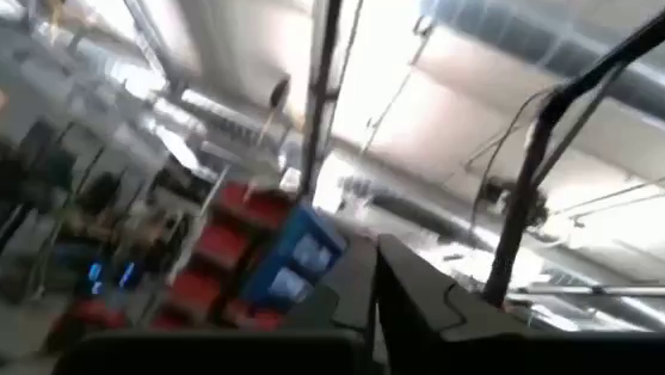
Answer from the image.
Between the surface at <188, 23> and the surface at <550, 65>, which is further from where the shot was taken? Tell me briefly.

The surface at <188, 23> is the more distant one.

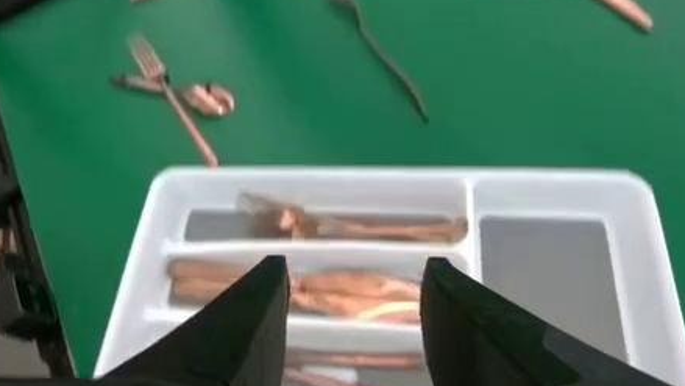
Between the surface at <381, 47> and the surface at <106, 305>, which is further from where the shot was taken? Tell me briefly.

The surface at <381, 47> is the more distant one.

